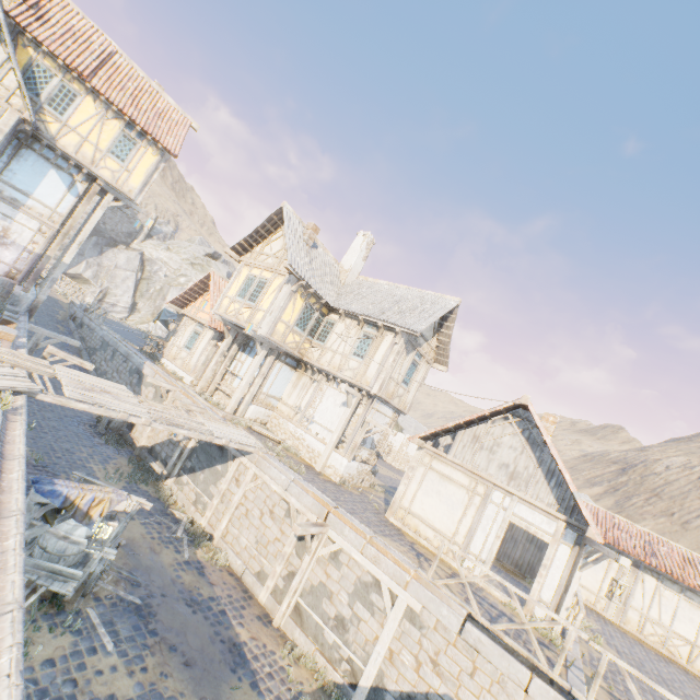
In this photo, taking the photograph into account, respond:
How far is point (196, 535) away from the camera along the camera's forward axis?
1177 centimetres

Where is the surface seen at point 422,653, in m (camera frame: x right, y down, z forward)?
(1.69, 7.07, 8.16)

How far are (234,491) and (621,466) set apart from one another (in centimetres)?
7783

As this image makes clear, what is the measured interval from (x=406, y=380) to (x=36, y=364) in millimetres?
13334

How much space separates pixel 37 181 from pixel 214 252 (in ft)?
157

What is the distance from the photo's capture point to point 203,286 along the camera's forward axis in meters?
21.1

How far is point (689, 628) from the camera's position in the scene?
14594 mm

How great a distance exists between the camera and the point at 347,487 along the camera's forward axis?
48.3ft

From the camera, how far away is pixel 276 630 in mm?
9625

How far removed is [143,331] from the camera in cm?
3453

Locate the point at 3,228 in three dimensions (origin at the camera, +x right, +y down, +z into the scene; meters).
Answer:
(-14.60, -5.14, 14.77)

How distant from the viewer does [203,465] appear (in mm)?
13758

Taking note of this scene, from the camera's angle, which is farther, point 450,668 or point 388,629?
point 388,629

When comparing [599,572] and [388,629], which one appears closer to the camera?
[388,629]

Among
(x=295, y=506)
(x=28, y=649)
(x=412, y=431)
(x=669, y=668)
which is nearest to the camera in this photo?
(x=28, y=649)

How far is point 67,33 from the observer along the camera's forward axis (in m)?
14.8

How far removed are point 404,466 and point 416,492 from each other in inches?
809

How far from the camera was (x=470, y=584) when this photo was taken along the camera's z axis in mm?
10617

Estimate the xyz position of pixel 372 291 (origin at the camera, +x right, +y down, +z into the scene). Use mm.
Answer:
(1195, -3119, 18656)

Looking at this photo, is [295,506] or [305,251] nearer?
[295,506]

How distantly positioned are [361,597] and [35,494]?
7.73m

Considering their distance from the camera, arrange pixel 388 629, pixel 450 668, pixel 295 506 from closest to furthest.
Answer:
pixel 450 668 → pixel 388 629 → pixel 295 506

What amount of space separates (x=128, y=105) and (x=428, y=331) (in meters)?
17.5
